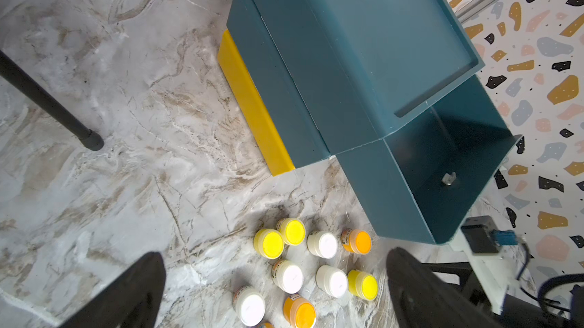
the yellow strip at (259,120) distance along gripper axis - 23.4 centimetres
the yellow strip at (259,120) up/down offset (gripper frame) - Down by 4.5 centimetres
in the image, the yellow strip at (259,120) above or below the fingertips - Above
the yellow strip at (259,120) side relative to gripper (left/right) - Left
